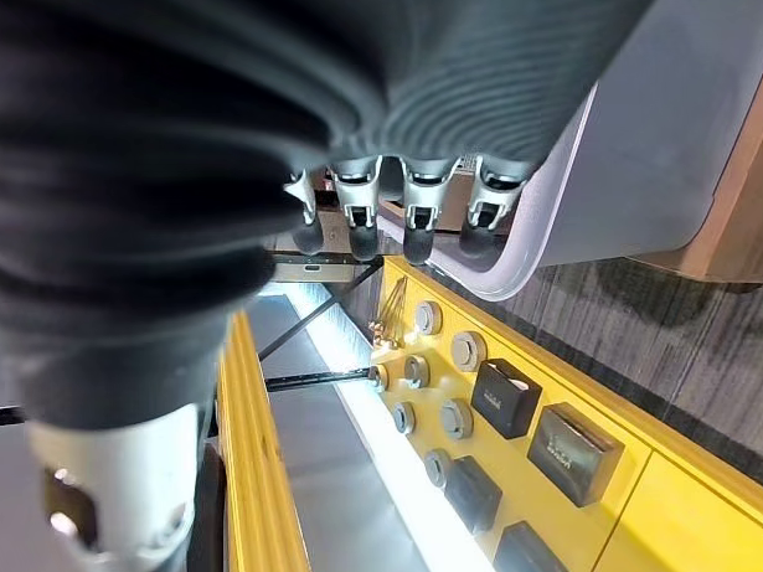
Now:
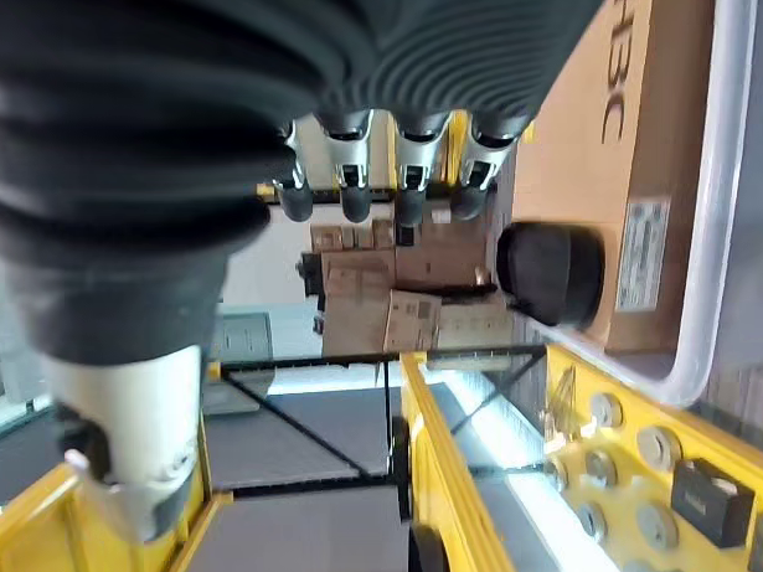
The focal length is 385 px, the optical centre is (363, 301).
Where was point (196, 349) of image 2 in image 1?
on the gripper
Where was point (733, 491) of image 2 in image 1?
[525, 387]
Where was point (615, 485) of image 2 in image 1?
[427, 386]
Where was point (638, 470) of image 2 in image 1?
[448, 372]
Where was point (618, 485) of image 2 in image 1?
[429, 386]
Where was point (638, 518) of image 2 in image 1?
[442, 413]
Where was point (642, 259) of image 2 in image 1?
hidden
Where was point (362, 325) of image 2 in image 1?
hidden
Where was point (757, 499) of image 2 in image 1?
[543, 394]
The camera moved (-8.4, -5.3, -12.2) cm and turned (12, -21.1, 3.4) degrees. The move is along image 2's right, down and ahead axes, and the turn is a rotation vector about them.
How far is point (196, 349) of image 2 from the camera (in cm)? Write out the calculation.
In image 1: it moves with the camera, so can't triangulate
Depth ≈ 6.9 cm
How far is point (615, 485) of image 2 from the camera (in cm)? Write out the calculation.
In image 1: (427, 386)
Lens distortion: small
With the camera's turn undone = (427, 386) rotated by (-12, 21.1, -3.4) degrees = (613, 488)
Disparity in y = 488 − 485 = 3 px, too small to triangulate
Depth ≈ 83.4 cm
